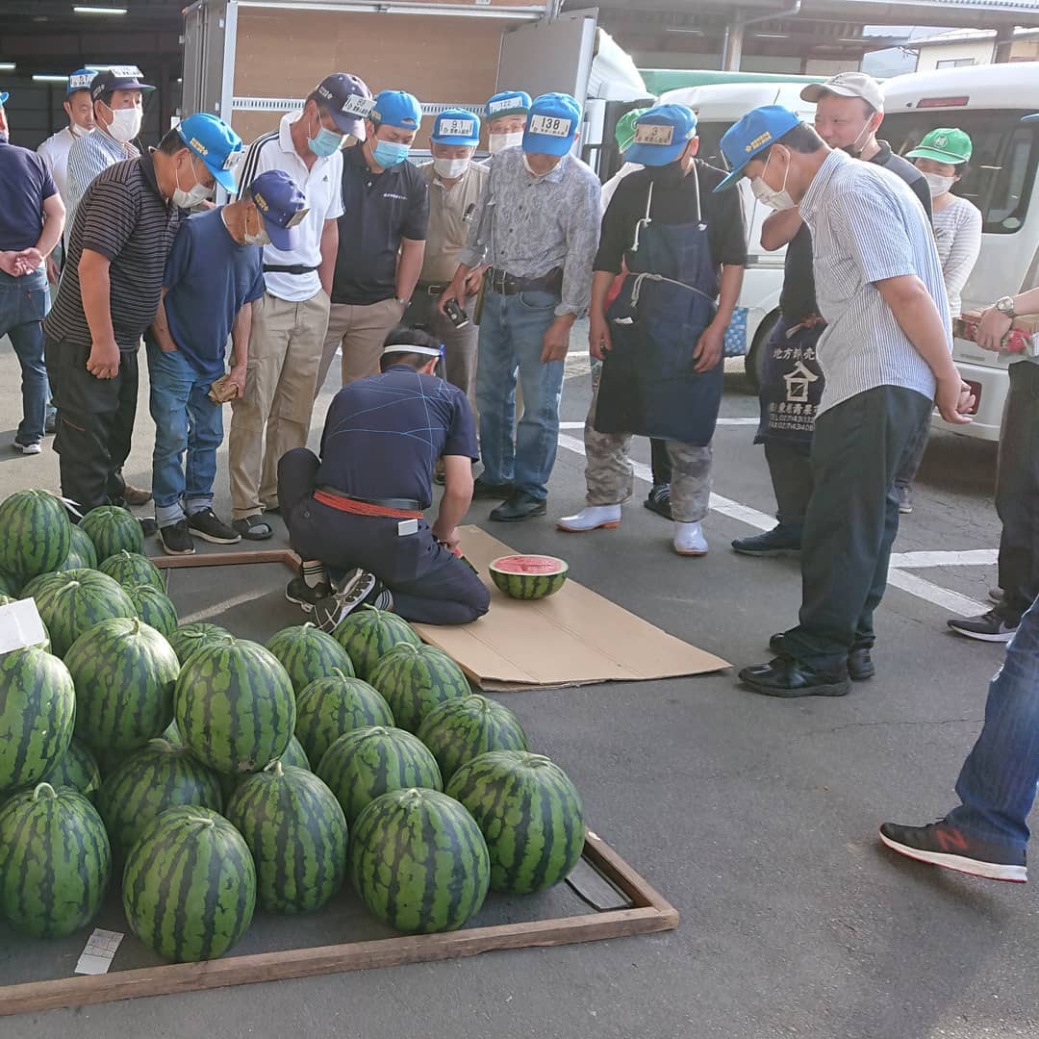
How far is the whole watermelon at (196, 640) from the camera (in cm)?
349.2
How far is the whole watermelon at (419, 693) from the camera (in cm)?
363.9
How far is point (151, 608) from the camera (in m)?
3.82
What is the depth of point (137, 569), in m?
4.22
